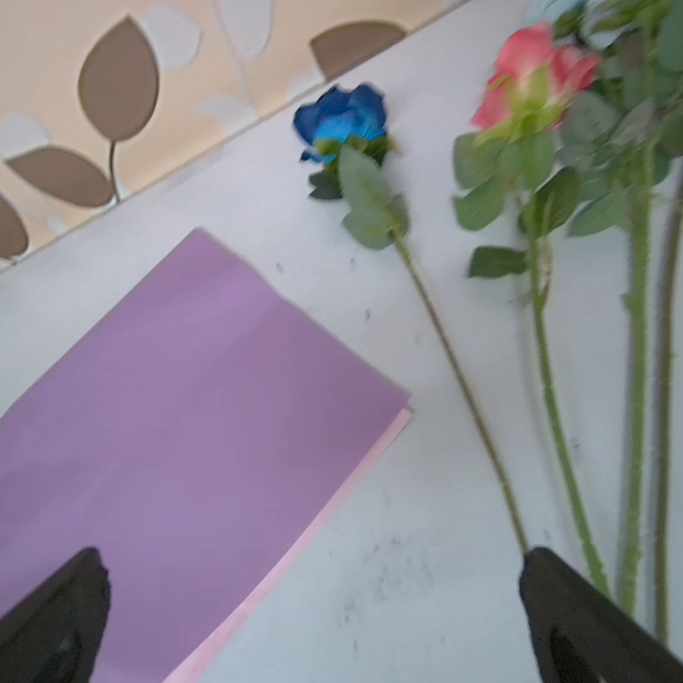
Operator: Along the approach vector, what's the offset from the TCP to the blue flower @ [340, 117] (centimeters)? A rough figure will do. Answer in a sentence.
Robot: The approach depth from the fingertips to the blue flower @ [340, 117] is about 29 cm.
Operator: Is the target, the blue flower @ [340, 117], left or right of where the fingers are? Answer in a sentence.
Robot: Measured against the claw, the blue flower @ [340, 117] lies right.
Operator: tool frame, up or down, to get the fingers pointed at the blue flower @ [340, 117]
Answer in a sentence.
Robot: In the gripper frame, the vertical direction toward the blue flower @ [340, 117] is up.
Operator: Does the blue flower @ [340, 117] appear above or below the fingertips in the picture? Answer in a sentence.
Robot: In the picture, the blue flower @ [340, 117] is above the fingertips.
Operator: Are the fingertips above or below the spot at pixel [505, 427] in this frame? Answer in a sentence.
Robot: The fingertips appear below the spot at pixel [505, 427] in the frame.
